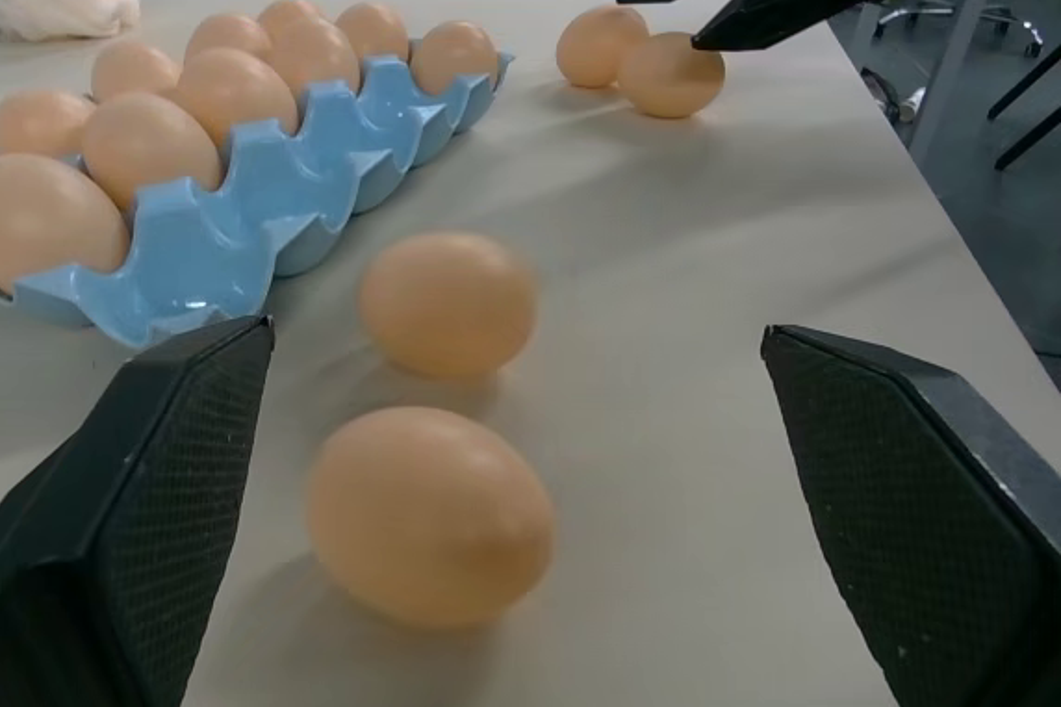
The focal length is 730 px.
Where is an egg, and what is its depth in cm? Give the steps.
Position in the image: (427, 516)
Endpoints: (317, 462), (543, 575)
Size in the image = sqrt((543 - 317)**2 + (575 - 462)**2) = 253 px
Actual size ~ 4.8 cm
Depth = focal length * actual size / size in the image = 730 * 4.8 / 253 = 13.8 cm
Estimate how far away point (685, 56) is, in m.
0.338
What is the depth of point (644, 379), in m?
0.203
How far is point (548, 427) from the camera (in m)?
0.188
